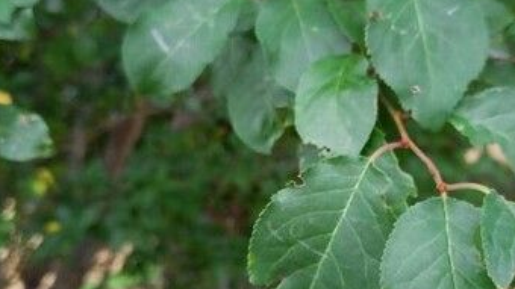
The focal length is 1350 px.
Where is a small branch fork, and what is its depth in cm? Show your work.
Location: (421, 156)
Edge pixels: (383, 103), (486, 192)
Size in pixels = √((486 − 383)² + (192 − 103)²) = 136 px
Real size ≈ 2.9 cm
Distance from the camera = focal length × real size ÷ size in pixels = 1350 × 2.9 ÷ 136 = 28.8 cm
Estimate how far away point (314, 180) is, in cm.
27.5
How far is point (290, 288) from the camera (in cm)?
27.4
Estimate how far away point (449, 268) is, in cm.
26.4
